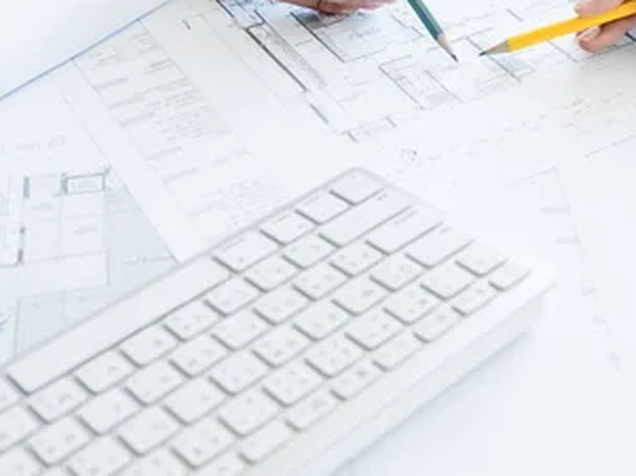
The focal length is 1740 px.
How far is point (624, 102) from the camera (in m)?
0.729
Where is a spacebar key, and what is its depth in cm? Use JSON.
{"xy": [117, 324], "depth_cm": 59.9}
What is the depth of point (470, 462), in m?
0.579
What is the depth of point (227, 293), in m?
0.609
